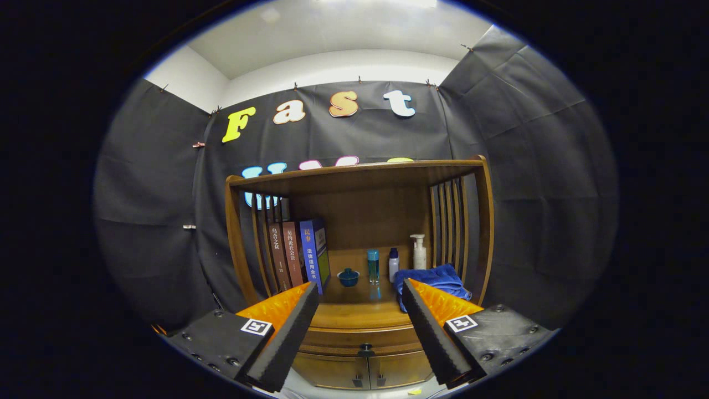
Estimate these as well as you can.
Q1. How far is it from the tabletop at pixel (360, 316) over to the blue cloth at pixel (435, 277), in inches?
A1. 9.0

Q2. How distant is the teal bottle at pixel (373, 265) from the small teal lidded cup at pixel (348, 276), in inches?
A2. 3.6

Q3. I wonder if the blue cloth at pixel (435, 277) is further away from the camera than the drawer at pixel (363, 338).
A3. Yes.

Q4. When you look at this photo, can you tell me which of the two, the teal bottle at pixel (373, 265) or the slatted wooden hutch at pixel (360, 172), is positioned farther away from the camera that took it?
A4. teal bottle

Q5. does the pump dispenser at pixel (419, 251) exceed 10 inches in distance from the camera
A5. Yes.

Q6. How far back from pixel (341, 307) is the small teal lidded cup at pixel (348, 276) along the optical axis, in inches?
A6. 5.1

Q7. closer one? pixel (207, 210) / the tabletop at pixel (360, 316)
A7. tabletop at pixel (360, 316)

